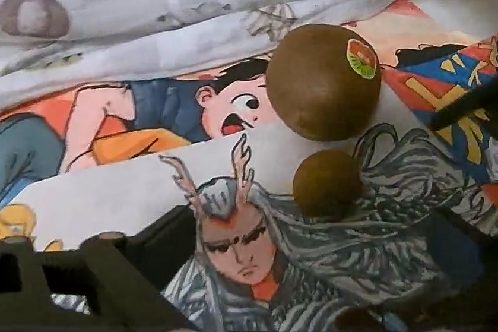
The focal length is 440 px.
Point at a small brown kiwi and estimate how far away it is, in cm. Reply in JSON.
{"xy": [322, 78], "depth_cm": 19.5}
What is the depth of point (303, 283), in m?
0.165
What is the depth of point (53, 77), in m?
0.200
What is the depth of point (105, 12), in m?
0.207
